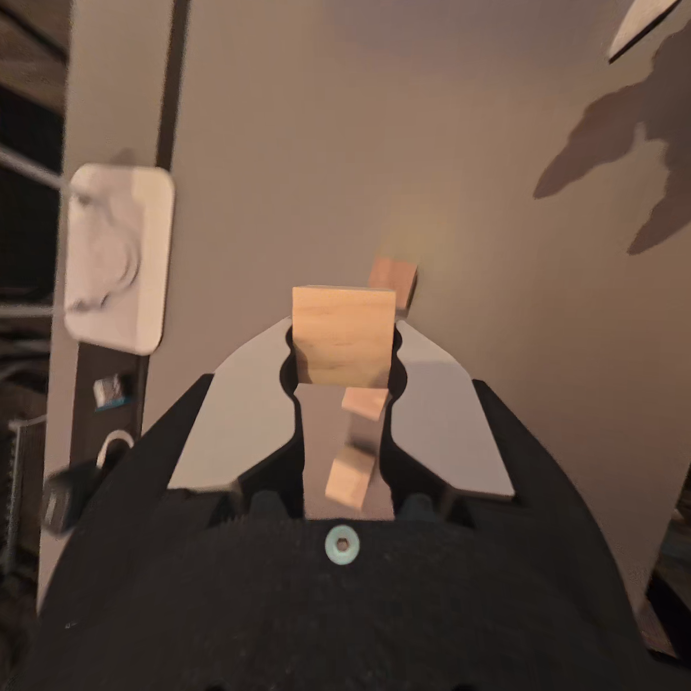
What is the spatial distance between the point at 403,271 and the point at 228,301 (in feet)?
0.697

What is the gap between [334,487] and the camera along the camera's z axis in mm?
290

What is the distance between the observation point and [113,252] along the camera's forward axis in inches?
14.61

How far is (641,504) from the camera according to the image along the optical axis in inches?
10.21

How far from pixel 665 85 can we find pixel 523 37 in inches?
4.73

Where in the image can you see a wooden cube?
[342,334]

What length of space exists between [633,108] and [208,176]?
41.2cm

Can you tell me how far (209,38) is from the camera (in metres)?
0.328

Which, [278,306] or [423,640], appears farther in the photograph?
[278,306]

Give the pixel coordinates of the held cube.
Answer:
[392, 284]

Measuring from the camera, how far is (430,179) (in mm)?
283

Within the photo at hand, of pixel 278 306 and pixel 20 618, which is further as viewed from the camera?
pixel 20 618

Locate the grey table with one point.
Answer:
[467, 187]

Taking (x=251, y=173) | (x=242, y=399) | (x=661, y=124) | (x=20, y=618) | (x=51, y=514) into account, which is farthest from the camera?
(x=20, y=618)

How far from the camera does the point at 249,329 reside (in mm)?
345

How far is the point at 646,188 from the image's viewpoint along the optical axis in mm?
242

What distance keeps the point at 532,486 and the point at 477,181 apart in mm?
292

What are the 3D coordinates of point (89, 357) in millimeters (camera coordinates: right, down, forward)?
(-363, 17, 410)

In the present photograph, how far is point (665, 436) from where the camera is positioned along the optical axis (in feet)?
0.823

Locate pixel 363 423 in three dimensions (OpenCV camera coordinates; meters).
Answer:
(0.020, 0.086, 0.319)
